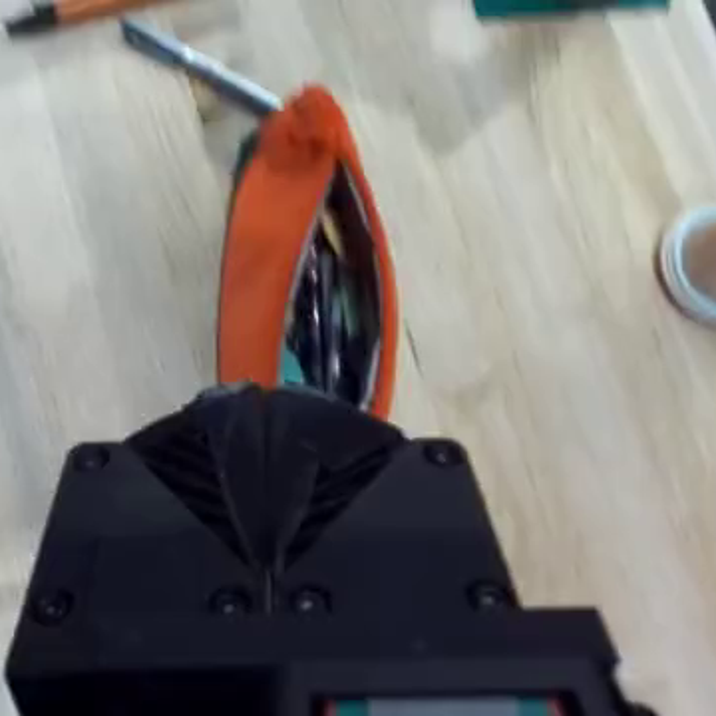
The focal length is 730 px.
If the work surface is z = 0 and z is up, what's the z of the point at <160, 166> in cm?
0.0 cm
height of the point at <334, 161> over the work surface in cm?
9.7 cm
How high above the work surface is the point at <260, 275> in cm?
7.1 cm
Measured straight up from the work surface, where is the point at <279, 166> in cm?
7.0 cm
